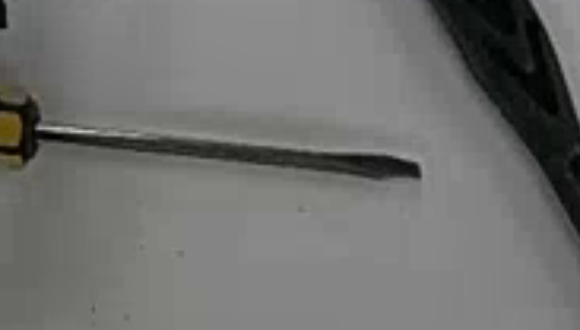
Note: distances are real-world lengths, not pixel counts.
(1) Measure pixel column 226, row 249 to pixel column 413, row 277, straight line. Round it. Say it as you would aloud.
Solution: six centimetres
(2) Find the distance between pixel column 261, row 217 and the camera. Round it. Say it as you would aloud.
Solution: nineteen centimetres
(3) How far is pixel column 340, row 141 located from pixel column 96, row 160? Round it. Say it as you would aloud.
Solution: seven centimetres
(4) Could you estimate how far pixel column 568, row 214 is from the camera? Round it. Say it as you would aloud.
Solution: twenty centimetres
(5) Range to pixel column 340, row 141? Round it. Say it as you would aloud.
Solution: nineteen centimetres
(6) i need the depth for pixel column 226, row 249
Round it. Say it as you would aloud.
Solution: nineteen centimetres
